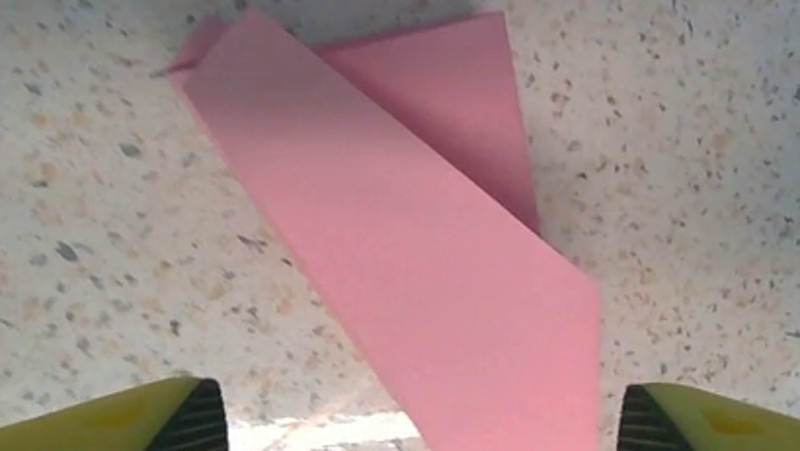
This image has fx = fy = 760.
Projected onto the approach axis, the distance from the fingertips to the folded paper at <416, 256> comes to 0.07 meters.
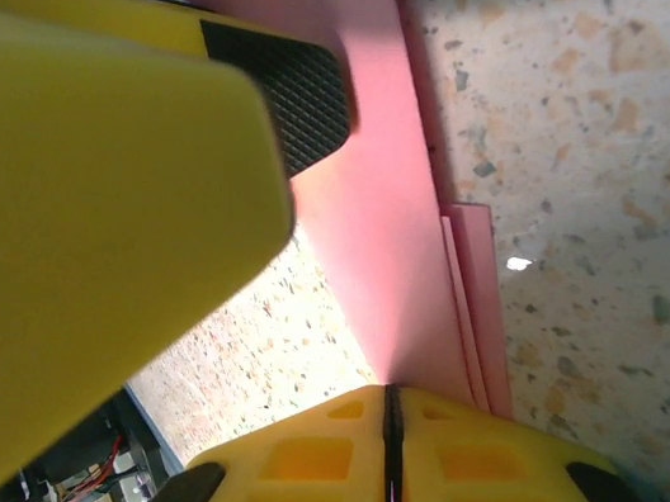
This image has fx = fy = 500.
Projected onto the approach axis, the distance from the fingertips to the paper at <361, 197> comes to 0.01 meters.
